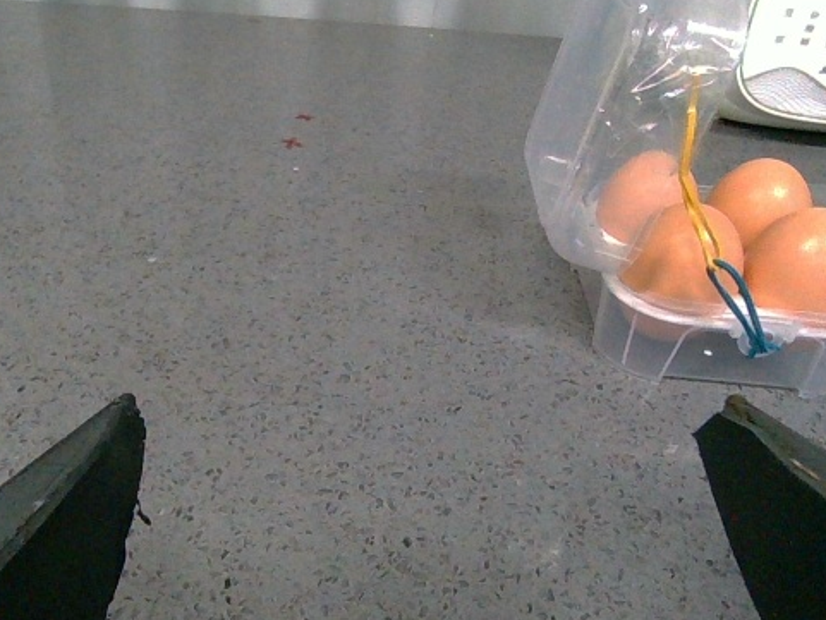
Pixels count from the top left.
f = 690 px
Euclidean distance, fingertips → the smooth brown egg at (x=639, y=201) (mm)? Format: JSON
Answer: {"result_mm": 188}
